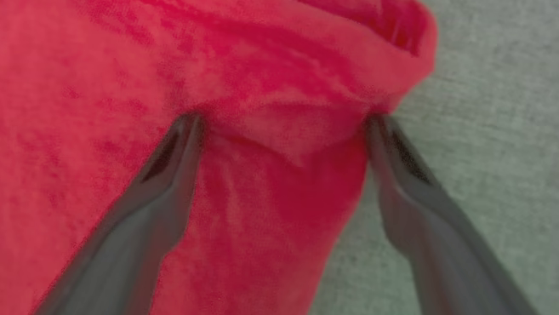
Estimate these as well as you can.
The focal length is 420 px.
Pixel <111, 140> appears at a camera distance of 128 millimetres.
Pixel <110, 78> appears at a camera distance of 126 millimetres.
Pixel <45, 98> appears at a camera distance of 128 millimetres.
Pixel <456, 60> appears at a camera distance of 102 millimetres.
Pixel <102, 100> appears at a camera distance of 127 millimetres.
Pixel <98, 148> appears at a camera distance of 127 millimetres.
